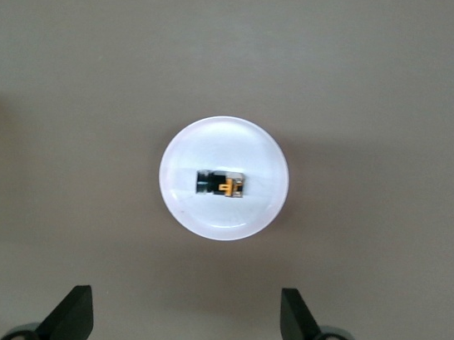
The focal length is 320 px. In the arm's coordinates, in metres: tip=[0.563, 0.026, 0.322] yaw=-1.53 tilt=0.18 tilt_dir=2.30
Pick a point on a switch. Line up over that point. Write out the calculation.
Switch: at (220, 182)
Where the gripper would land: (231, 170)
Gap right in the image ≈ -0.013 m
Gap up in the image ≈ -0.010 m
Image right, in the arm's axes = (cos(yaw), sin(yaw)) = (cos(-1.53), sin(-1.53)) = (0.041, -0.999)
Image up, in the arm's axes = (-sin(yaw), cos(yaw)) = (0.999, 0.041)
Move = gap right × image right + gap up × image up = -0.013 × (0.041, -0.999) + (-0.010) × (0.999, 0.041) = (-0.011, 0.013) m
Target = tip + move = (0.563, 0.026) + (-0.011, 0.013) = (0.552, 0.039) m
Length of the move = √((-0.011)² + 0.013²) = 0.017 m
Already lined up (within 0.02 m)? 0.017 < 0.02, so yes
